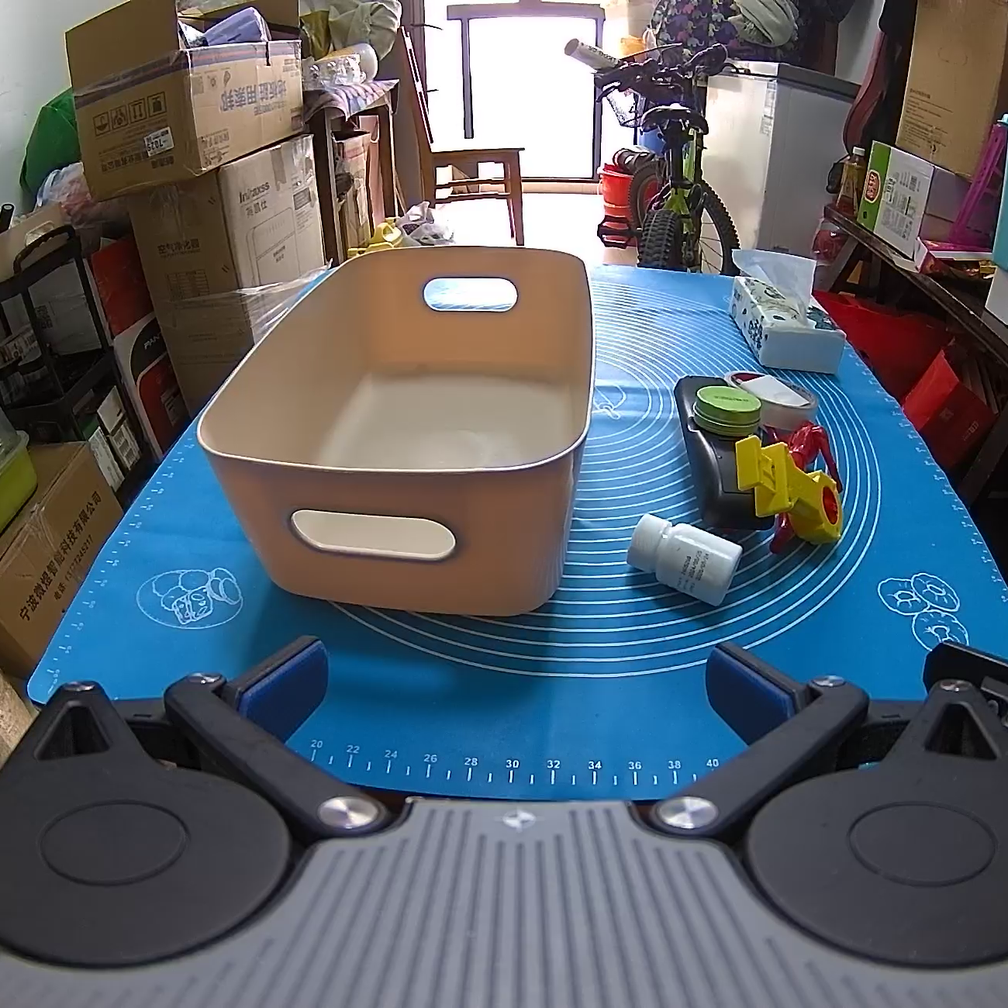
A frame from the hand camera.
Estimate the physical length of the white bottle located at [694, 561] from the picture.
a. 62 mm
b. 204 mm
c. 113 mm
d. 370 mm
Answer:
a
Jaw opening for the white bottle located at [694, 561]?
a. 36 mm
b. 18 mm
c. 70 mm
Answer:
a
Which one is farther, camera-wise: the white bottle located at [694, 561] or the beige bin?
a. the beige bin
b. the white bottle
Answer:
a
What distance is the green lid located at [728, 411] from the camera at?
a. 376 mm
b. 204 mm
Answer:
a
